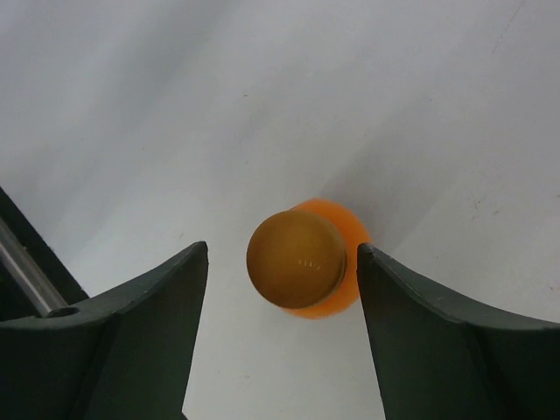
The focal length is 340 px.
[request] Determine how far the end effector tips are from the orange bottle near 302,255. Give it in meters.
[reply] Distance is 0.023 meters.
